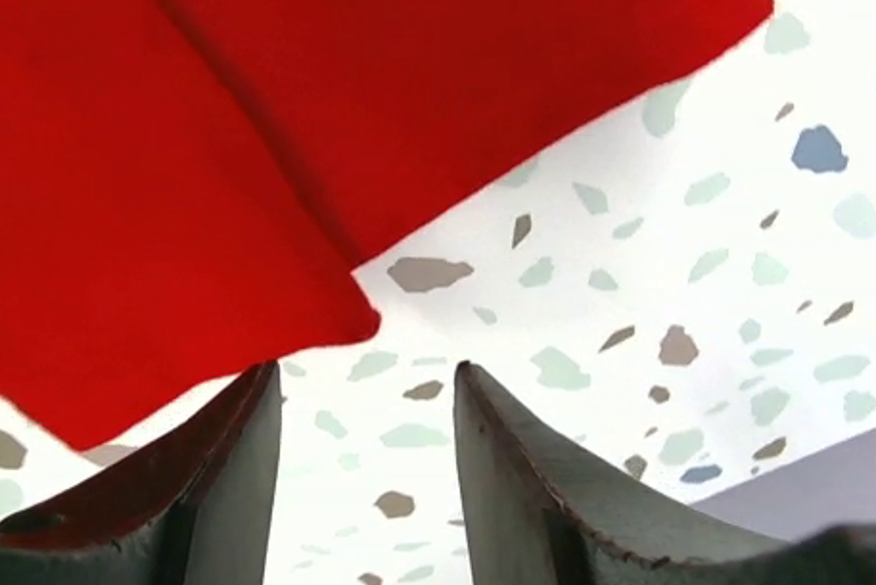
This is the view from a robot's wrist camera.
<question>Estimate how far from the lens the red cloth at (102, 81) is. No need to be exact.</question>
<answer>156 millimeters</answer>
<question>distance left right from fingers to the red cloth? No need to be exact.</question>
<answer>Left 55 millimeters</answer>
